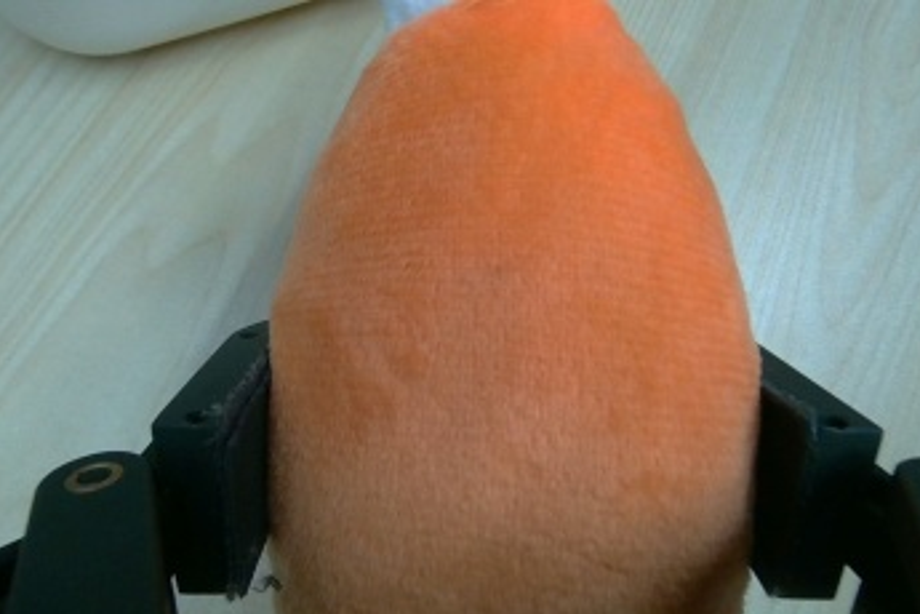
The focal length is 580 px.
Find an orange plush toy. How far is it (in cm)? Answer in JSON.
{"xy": [516, 353], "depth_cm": 6.8}
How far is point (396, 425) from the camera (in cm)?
6.9
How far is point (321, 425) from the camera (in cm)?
7.3
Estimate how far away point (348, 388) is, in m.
0.072
